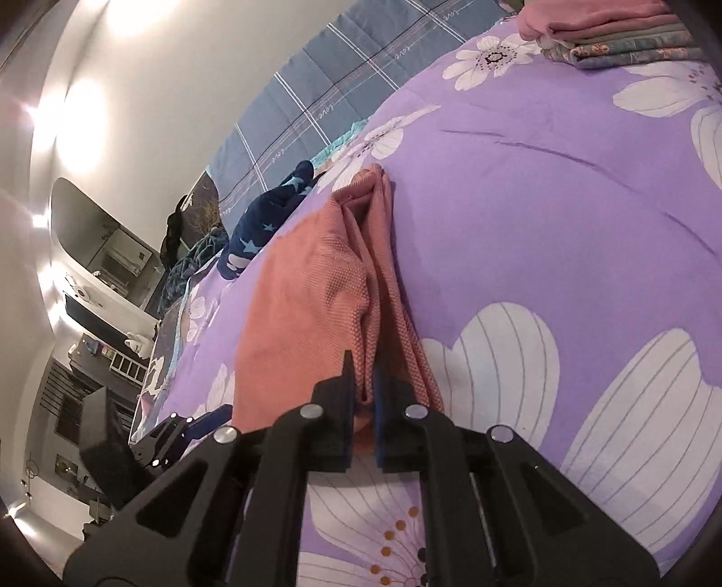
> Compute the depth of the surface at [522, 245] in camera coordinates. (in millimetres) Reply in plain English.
In this image, the depth of the surface at [522, 245] is roughly 121 mm.
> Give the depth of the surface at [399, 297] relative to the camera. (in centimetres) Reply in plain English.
The range from the camera to the surface at [399, 297] is 16.0 cm.
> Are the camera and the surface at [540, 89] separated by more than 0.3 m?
No
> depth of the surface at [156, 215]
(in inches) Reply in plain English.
The distance between the lens and the surface at [156, 215] is 60.2 in.
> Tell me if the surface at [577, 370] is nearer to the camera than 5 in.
Yes
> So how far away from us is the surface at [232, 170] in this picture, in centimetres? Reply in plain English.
Looking through the camera, the surface at [232, 170] is about 108.8 cm away.
